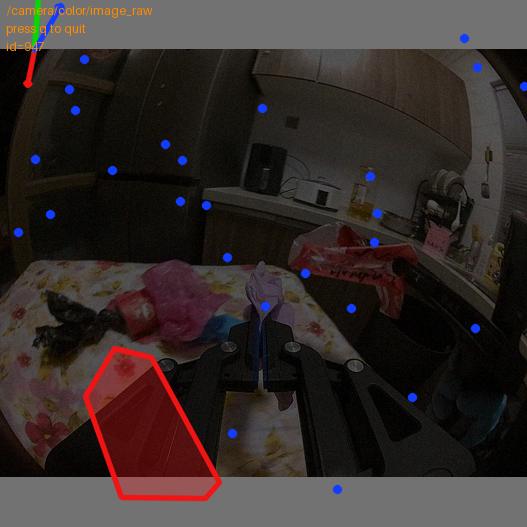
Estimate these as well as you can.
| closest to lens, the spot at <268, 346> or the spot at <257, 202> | The spot at <268, 346> |
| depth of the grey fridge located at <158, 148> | 686 mm |
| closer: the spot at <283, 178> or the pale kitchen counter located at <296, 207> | The pale kitchen counter located at <296, 207> |
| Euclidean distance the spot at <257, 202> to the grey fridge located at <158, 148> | 511 mm |
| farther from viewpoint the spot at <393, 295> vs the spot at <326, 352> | The spot at <326, 352> |
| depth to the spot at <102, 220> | 879 mm |
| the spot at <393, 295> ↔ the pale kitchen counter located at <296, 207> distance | 697 mm |
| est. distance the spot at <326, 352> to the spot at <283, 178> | 1205 mm |
